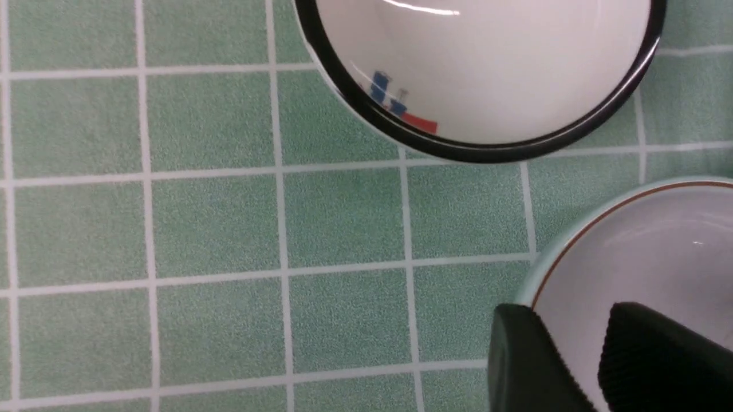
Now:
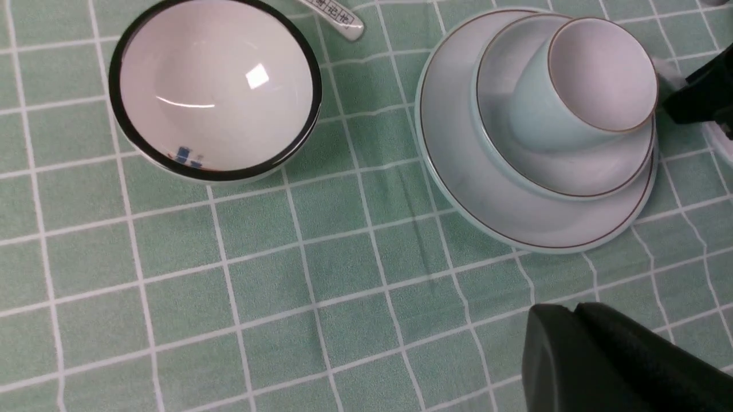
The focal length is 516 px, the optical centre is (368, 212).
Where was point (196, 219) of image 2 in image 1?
[376, 188]
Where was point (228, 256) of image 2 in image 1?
[415, 254]
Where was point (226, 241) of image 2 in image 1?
[416, 231]
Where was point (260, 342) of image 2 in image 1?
[444, 397]
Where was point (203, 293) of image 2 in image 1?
[371, 307]
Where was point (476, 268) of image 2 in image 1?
out of view
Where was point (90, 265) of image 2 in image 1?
[213, 236]
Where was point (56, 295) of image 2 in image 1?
[158, 273]
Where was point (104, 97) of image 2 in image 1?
out of view
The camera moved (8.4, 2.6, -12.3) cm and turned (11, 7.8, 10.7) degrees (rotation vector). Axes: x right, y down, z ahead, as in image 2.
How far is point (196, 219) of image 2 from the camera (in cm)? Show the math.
Match in image 1: (376, 188)
Lens distortion: small
Without the rotation = (376, 188) rotated by (-11, -7.8, -10.7) degrees = (310, 293)
Parallax in x = 310 - 196 = 114 px
Pixels from centre = 310 - 368 = -58 px
Depth = (focal length * move right - pixels from centre * move ahead) / parallax = (516 * 8.4 - (-58) * (-12.3)) / 114 = (4334.4 - 713.4) / 114 = 3621 / 114 = 31.8 cm
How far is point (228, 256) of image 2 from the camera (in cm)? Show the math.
Match in image 1: (415, 254)
Lens distortion: small
Without the rotation = (415, 254) rotated by (-11, -7.8, -10.7) degrees = (362, 352)
Parallax in x = 362 - 228 = 134 px
Pixels from centre = 362 - 368 = -6 px
Depth = (focal length * move right - pixels from centre * move ahead) / parallax = (516 * 8.4 - (-6) * (-12.3)) / 134 = (4334.4 - 73.8) / 134 = 4260.6 / 134 = 31.8 cm
